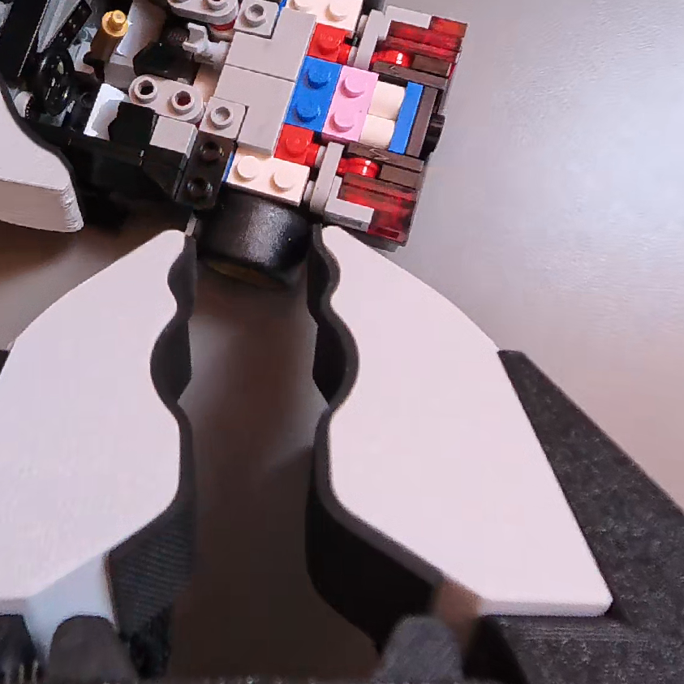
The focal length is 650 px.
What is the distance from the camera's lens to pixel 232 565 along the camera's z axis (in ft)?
0.488

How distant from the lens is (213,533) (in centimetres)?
14.9

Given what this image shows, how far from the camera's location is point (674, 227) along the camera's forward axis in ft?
0.526

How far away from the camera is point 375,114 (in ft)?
0.453

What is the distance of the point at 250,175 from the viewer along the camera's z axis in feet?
0.428

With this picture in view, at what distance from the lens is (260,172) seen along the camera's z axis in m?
0.132

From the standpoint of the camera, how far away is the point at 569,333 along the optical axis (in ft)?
0.515

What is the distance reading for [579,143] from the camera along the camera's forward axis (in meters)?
0.161

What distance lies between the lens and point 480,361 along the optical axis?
0.317 ft
